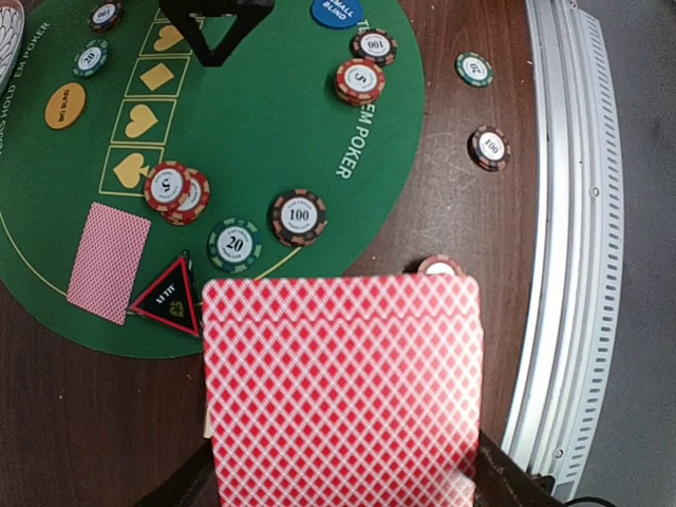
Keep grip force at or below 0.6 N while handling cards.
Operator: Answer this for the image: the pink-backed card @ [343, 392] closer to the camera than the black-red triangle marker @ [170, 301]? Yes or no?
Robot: Yes.
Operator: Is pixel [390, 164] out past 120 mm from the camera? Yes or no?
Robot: Yes.
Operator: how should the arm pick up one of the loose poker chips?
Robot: Grip it lightly by its rim, since it's thin and lies flat.
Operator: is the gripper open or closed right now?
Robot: It looks closed on the red-patterned card in front of the camera.
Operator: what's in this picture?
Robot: A wrist-camera view of a dark wooden table with a green poker mat, scattered chips, blind markers and red-patterned playing cards, one of them close to the camera.
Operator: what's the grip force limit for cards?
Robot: 0.6 N
